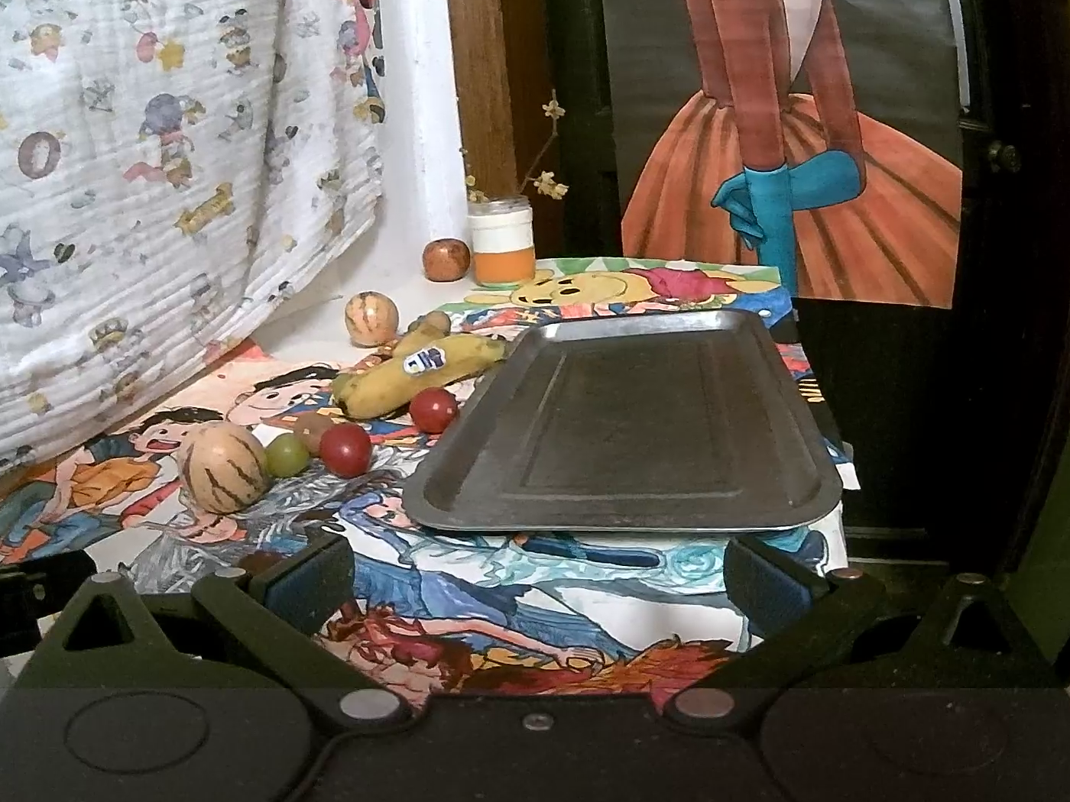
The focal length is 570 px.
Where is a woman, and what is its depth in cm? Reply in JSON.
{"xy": [783, 128], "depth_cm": 75.9}
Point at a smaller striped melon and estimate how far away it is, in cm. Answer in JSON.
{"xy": [371, 318], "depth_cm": 50.1}
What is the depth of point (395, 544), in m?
0.243
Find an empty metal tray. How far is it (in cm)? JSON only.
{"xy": [632, 426], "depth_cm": 32.8}
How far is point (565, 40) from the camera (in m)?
0.813
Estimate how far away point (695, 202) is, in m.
0.863
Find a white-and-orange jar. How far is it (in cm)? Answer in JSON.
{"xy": [503, 240], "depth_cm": 67.2}
